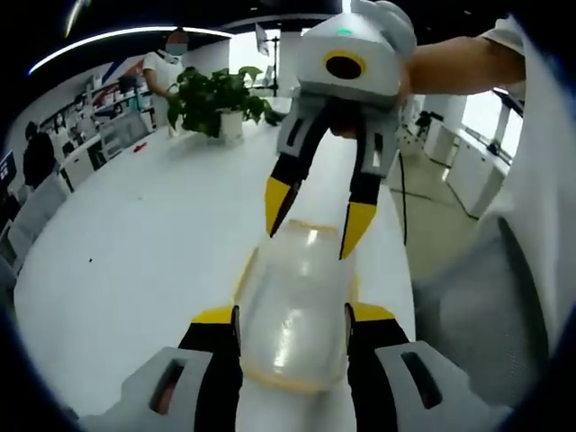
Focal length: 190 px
<question>From where this photo was taken, how far away is the round white table at 135,243, in cm? Use a full sentence.</question>
<answer>The camera depth at the round white table at 135,243 is 27.3 cm.</answer>
<question>Is the spot at pixel 434,328 at a shallower depth than the spot at pixel 323,155? Answer yes or no.</question>
<answer>Yes.</answer>
<question>Find the depth of the spot at pixel 197,297. Answer in cm. Use a full sentence.</question>
<answer>The spot at pixel 197,297 has a depth from the camera of 22.1 cm.</answer>
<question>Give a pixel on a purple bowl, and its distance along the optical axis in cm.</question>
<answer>I don't see the purple bowl anywhere in the frame.</answer>
